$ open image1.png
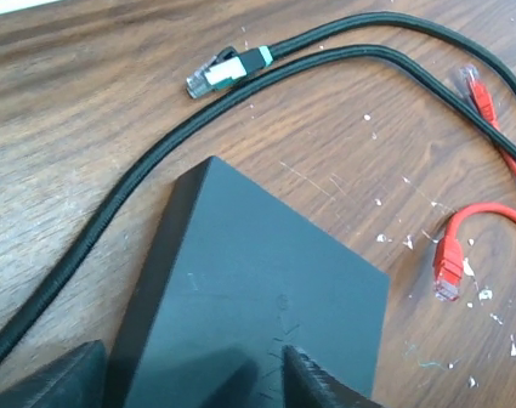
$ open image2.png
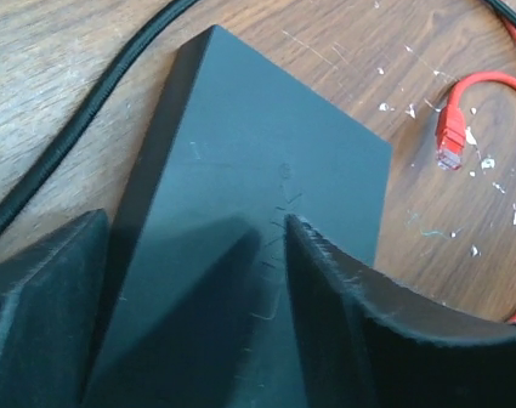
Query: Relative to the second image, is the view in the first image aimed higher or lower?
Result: higher
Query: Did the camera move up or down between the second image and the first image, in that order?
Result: up
